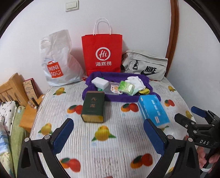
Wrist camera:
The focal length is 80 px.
Tell me if the dark green tin at (x=93, y=107) would slide into a 15 cm opening without touching the sides.
yep
Now find how far the white glove at (x=135, y=81) is from the red paper bag at (x=102, y=54). Tell me briefly.
About 24.1 cm, straight-line.
I'd like the distance from the camera to the beige Nike bag at (x=145, y=65). Tell me briefly.
I'd estimate 48.2 cm.
